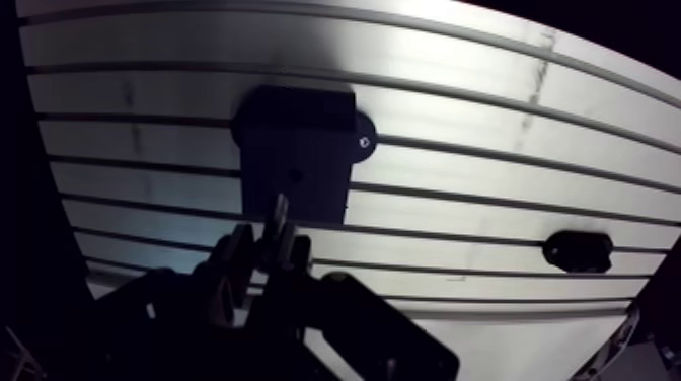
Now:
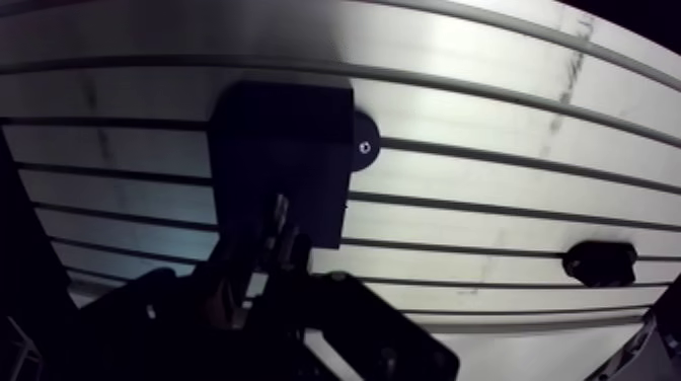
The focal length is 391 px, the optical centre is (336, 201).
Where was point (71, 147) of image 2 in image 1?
[105, 141]
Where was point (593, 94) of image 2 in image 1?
[559, 96]
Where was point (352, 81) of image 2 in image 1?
[353, 87]
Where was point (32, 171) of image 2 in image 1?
[63, 163]
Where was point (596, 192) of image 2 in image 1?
[568, 183]
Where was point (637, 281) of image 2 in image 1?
[616, 271]
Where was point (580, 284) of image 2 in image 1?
[562, 272]
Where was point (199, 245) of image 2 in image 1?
[216, 233]
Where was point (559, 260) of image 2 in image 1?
[540, 249]
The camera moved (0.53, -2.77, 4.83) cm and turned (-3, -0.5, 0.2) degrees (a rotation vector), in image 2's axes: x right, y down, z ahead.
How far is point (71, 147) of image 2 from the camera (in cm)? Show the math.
Match in image 1: (105, 141)
Lens distortion: too large to triangulate
Depth by eye ≈ 27.0 cm
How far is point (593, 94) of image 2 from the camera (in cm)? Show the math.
Match in image 1: (559, 96)
Lens distortion: too large to triangulate
Depth by eye ≈ 23.1 cm
